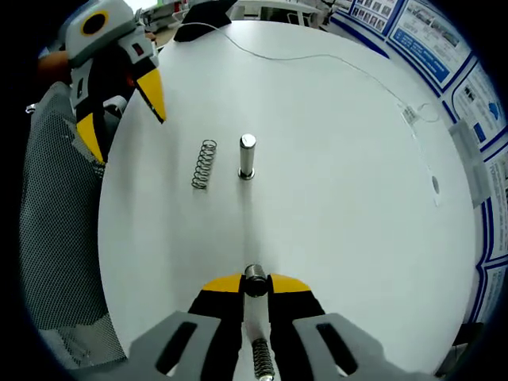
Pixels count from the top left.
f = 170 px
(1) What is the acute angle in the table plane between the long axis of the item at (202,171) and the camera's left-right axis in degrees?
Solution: 82°
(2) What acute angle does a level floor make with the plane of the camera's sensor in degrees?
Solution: 19°
